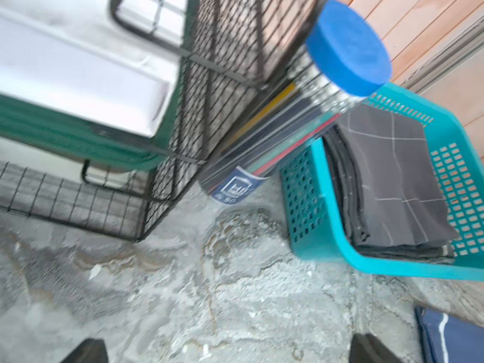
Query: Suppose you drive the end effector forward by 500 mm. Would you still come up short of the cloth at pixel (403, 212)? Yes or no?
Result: No
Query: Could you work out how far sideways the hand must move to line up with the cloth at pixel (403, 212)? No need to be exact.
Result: Right by 22 cm
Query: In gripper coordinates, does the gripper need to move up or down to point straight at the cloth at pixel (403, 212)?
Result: Down
